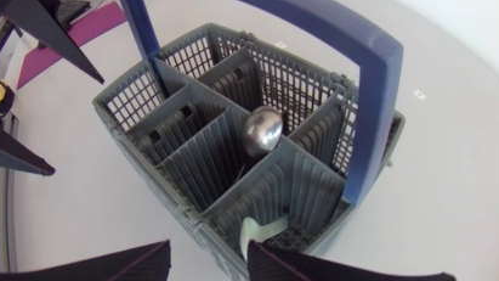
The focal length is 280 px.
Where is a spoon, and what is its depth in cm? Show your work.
Pixel: (262, 128)
Edge pixels: (241, 142), (275, 148)
Size in pixels = √((275 - 241)² + (148 - 142)²) = 35 px
Physical size ≈ 2.3 cm
Distance from the camera = focal length · physical size / size in pixels = 280 · 2.3 / 35 = 18.4 cm
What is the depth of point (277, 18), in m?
0.461
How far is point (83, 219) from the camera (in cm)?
31.5
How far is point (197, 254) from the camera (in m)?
0.264
